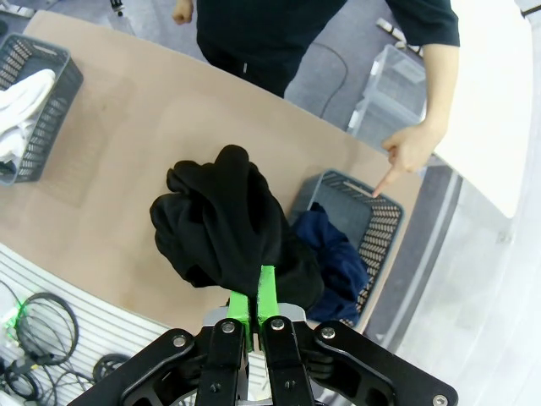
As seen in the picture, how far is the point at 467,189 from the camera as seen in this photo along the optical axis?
1.75 m

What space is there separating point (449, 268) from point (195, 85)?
175.1cm

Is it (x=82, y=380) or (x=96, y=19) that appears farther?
(x=96, y=19)

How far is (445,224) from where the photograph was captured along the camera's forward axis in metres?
1.82

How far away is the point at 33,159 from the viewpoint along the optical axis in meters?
0.51

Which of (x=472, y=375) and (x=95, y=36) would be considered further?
(x=472, y=375)

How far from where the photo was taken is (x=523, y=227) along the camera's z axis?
4.094ft

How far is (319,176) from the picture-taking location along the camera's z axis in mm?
600

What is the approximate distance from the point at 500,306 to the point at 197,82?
1.65 meters

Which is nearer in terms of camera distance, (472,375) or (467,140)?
(467,140)

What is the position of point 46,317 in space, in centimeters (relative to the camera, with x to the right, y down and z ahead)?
(-67.0, 31.6, 71.0)

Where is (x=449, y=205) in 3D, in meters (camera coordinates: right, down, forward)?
(1.205, -0.047, 1.833)

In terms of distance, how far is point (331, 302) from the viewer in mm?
526

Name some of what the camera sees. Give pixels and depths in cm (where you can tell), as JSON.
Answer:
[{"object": "bunched black cloth", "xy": [224, 224]}, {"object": "navy basket", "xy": [382, 227], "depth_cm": 69.4}]

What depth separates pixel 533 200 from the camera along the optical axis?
1.23 metres

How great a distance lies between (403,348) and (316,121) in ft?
5.39

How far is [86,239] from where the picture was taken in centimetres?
61.3

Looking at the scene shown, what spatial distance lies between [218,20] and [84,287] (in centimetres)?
70.8
